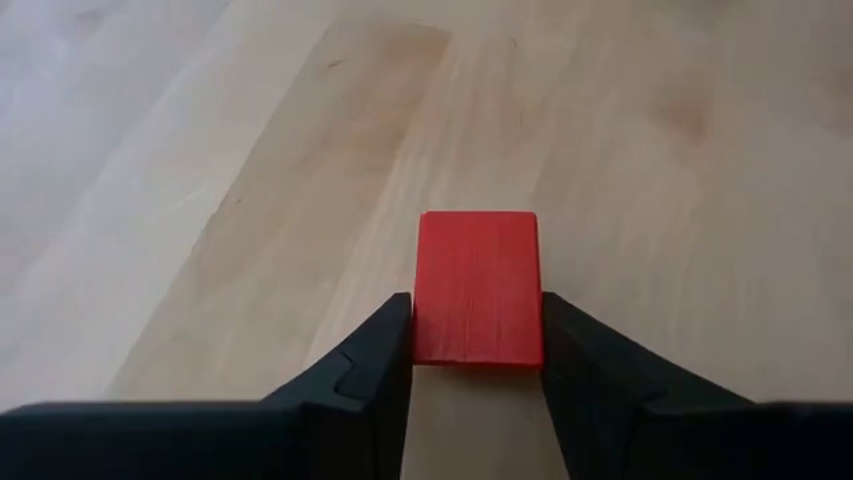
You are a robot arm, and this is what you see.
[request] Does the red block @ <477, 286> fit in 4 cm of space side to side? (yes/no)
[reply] Yes
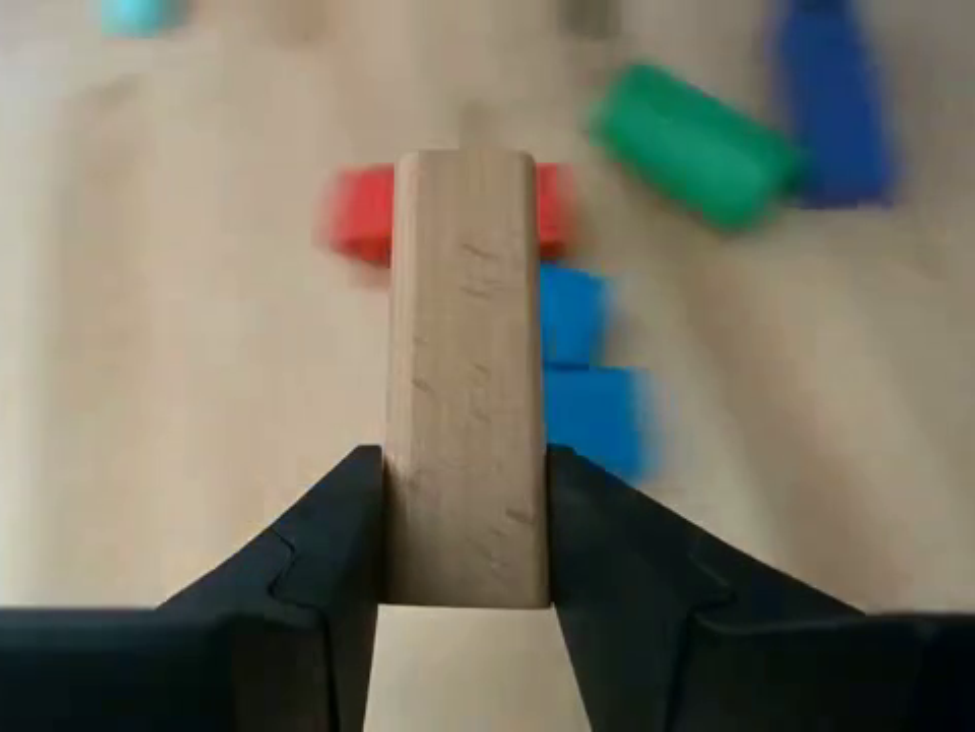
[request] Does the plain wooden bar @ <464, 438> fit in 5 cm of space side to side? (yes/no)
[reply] Yes
